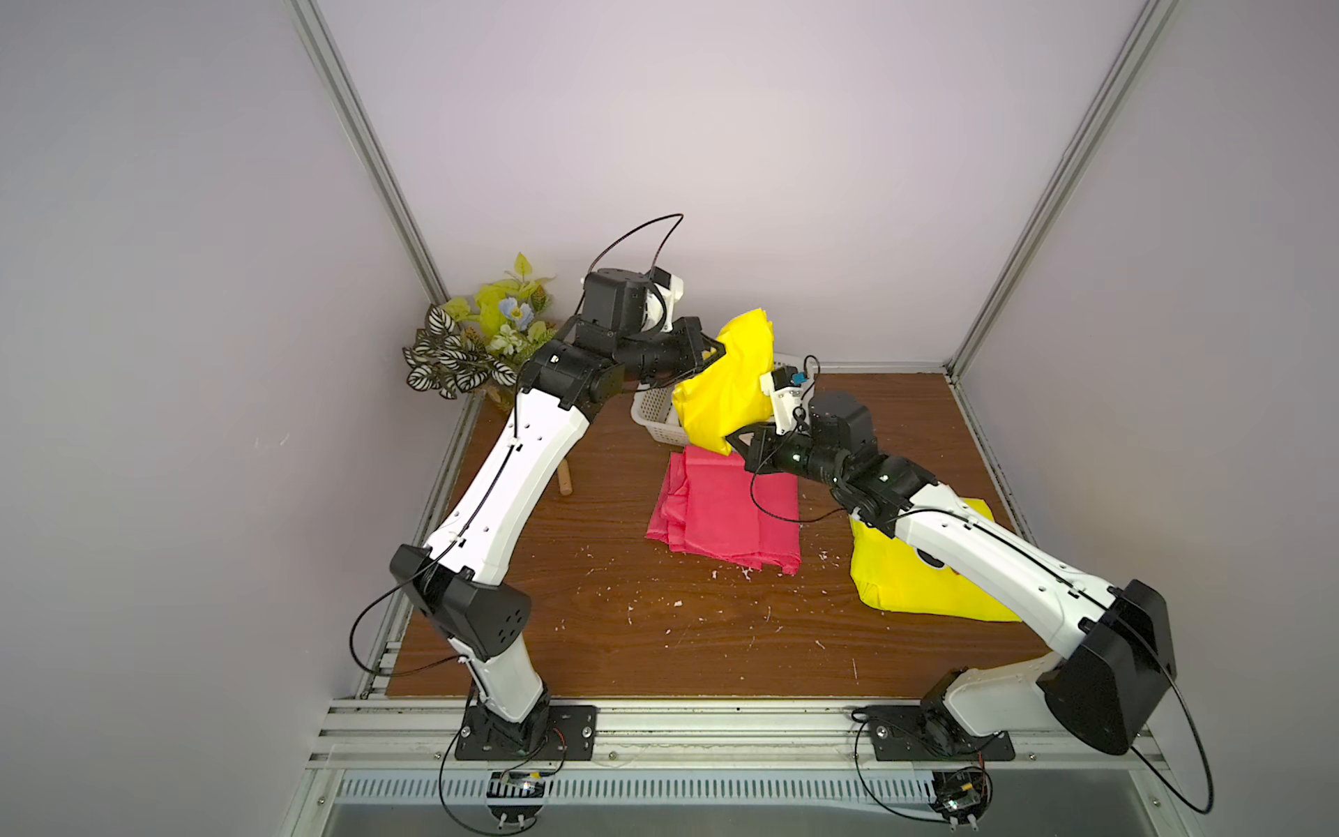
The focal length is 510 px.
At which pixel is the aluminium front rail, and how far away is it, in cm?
(638, 755), 73.6 cm
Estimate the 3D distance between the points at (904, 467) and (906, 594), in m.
0.42
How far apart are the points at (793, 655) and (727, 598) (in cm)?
14.0
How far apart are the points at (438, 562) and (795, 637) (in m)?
0.61
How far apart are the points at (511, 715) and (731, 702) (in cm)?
33.4
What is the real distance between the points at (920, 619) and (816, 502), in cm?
26.6
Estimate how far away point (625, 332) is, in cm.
55.0
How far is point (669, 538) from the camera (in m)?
0.93
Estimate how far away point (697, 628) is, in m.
0.85
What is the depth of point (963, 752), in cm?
68.4
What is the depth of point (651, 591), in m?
0.89
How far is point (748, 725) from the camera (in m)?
0.77
